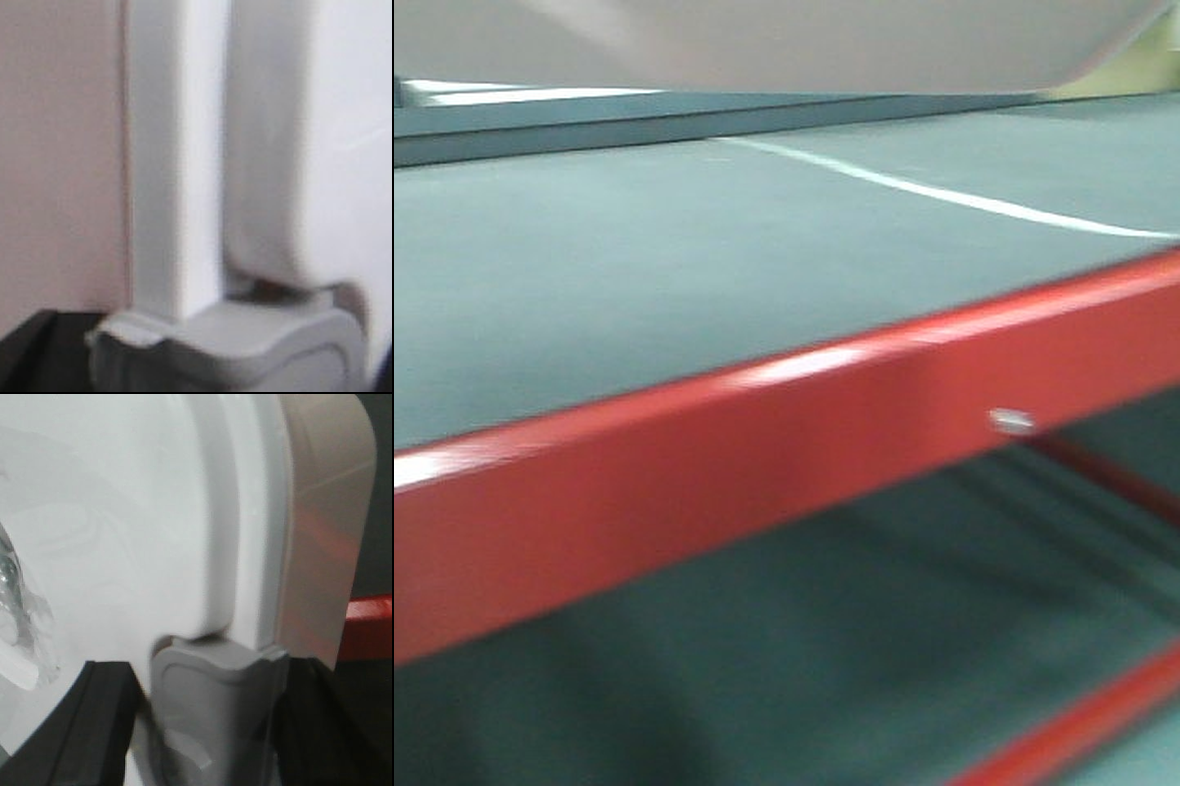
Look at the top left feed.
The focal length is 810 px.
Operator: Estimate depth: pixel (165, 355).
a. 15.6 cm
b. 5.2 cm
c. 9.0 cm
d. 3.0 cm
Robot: c. 9.0 cm
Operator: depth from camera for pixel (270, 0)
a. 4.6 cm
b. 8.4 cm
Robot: b. 8.4 cm
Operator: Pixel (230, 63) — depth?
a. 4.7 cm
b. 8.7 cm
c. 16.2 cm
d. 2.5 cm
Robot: b. 8.7 cm
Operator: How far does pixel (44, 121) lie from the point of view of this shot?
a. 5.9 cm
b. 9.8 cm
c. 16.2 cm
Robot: b. 9.8 cm
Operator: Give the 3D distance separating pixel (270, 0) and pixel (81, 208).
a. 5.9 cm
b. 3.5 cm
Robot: b. 3.5 cm
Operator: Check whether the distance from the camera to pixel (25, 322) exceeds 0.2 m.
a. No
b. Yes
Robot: a. No
